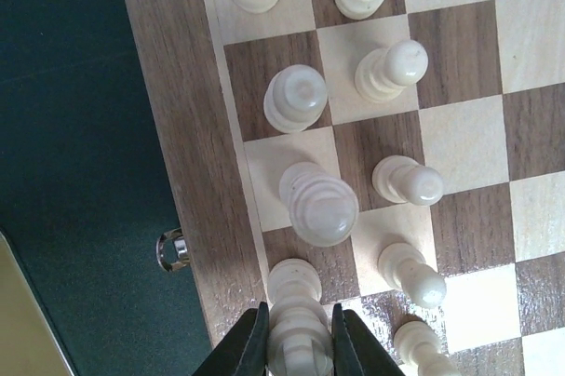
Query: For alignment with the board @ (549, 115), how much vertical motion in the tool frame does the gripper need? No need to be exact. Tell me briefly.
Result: Jog 4 cm up.
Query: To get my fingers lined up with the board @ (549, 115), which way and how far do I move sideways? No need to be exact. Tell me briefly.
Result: It comes to 9 cm to the right.
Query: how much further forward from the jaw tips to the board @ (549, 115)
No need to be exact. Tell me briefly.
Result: Looks like 6 cm.
